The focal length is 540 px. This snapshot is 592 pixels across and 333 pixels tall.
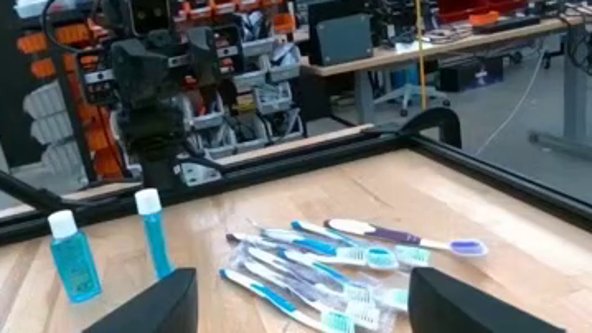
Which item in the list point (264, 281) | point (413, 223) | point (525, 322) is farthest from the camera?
point (413, 223)

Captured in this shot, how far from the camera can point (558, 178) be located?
277.5cm

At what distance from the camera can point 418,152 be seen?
0.78 meters

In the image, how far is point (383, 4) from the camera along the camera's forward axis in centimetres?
266.8

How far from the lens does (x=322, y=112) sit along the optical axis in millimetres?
4708

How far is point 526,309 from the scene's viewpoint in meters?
0.39

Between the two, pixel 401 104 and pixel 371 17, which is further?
pixel 401 104

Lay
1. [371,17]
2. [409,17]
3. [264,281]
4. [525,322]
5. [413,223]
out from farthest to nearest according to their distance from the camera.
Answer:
[409,17], [371,17], [413,223], [264,281], [525,322]

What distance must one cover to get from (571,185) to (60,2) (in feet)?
8.51

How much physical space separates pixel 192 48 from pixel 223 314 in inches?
10.72

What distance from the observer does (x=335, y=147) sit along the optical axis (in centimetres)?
83.6

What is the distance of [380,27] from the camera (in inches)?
105.24

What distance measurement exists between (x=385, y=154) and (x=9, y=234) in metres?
0.54

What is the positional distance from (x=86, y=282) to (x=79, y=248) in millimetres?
36

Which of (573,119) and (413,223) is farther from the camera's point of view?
(573,119)

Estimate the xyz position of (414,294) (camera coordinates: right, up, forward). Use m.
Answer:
(0.023, -0.025, 0.104)

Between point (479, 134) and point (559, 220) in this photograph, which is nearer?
point (559, 220)

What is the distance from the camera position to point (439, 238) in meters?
0.52

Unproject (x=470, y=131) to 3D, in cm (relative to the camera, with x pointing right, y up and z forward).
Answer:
(118.9, 23.7, 377.8)

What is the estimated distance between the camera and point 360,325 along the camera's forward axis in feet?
1.27

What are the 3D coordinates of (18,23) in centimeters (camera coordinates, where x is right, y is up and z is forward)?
(-136.3, 70.2, 253.6)

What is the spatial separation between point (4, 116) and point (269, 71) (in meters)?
2.94

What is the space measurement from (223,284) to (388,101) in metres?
4.44
